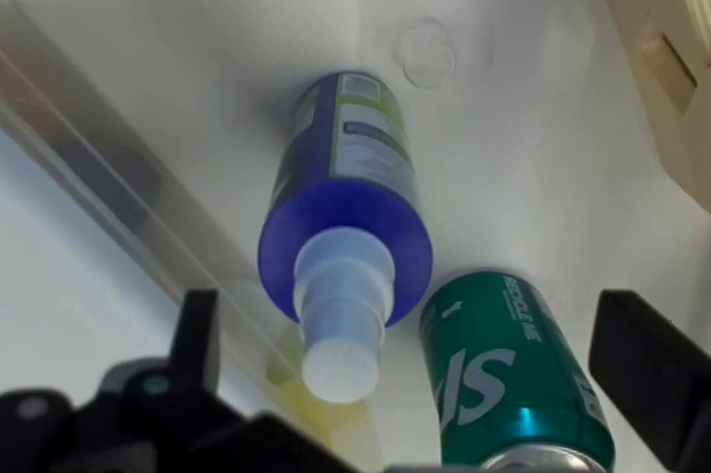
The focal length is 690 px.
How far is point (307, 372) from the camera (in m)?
0.158
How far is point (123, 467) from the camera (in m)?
0.114
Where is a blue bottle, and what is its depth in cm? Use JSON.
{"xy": [346, 245], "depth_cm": 18.4}
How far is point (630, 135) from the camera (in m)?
0.323
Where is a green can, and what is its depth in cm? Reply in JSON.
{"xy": [518, 403], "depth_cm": 26.0}
